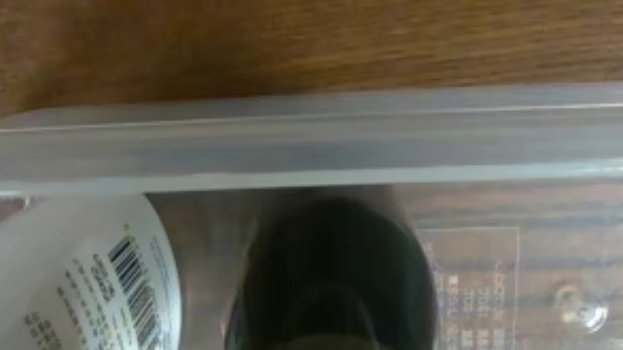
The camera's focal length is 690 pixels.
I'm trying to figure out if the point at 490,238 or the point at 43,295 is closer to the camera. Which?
The nearer one is the point at 43,295.

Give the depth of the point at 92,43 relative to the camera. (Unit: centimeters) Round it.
Its depth is about 16 cm.

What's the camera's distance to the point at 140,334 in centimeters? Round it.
It's about 14 cm away.

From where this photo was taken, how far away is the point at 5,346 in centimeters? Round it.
The depth is 9 cm.

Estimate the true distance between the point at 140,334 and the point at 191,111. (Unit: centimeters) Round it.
About 6 cm apart.

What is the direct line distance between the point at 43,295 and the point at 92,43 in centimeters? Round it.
Best guess: 8 cm.

